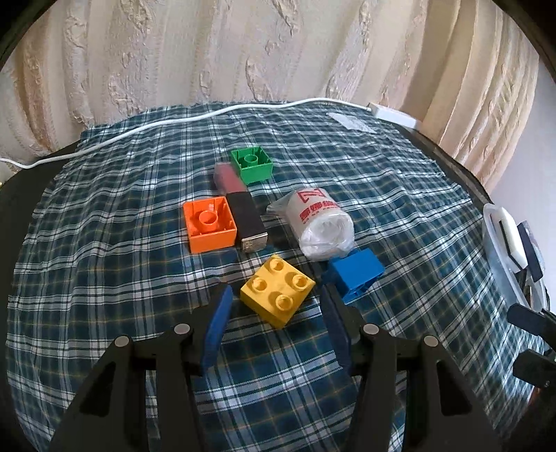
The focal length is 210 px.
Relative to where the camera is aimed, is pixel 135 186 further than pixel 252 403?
Yes

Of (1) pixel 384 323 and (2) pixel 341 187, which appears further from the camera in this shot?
(2) pixel 341 187

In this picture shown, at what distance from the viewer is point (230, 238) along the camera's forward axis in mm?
140

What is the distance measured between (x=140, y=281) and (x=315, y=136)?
281mm

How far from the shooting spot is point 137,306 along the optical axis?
0.11 meters

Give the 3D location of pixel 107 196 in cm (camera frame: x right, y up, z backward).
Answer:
(-16.8, 3.6, -16.4)

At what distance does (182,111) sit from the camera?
30.7cm

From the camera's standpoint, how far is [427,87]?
373 mm

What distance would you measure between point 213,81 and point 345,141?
0.25 meters

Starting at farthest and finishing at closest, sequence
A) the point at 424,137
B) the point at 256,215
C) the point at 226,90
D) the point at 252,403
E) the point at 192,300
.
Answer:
the point at 424,137 → the point at 226,90 → the point at 256,215 → the point at 192,300 → the point at 252,403

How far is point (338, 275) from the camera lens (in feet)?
0.37

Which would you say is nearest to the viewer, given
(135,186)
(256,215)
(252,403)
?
(252,403)

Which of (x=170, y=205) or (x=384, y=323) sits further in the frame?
(x=170, y=205)

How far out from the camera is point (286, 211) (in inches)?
5.87

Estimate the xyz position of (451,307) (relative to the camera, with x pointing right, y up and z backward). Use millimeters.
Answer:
(158, -67, -132)

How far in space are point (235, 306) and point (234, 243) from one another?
0.04 m

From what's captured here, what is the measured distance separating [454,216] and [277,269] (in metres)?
0.27

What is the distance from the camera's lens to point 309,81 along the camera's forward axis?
13.77 inches

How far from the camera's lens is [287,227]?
16.9cm

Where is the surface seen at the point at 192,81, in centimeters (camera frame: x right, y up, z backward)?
(-14.2, 26.1, -28.2)

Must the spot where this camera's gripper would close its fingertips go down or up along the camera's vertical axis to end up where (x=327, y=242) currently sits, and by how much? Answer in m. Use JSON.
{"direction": "up", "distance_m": 0.029}

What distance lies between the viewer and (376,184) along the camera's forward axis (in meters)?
0.23

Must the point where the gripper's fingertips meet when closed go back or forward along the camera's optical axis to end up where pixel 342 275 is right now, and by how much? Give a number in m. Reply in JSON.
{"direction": "back", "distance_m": 0.018}

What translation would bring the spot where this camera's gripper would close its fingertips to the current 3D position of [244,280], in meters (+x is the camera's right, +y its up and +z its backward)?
(-0.019, 0.004, -0.004)

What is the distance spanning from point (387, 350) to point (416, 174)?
1.007ft

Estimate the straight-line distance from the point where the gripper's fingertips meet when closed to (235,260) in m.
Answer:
0.03

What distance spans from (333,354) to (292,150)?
224 mm
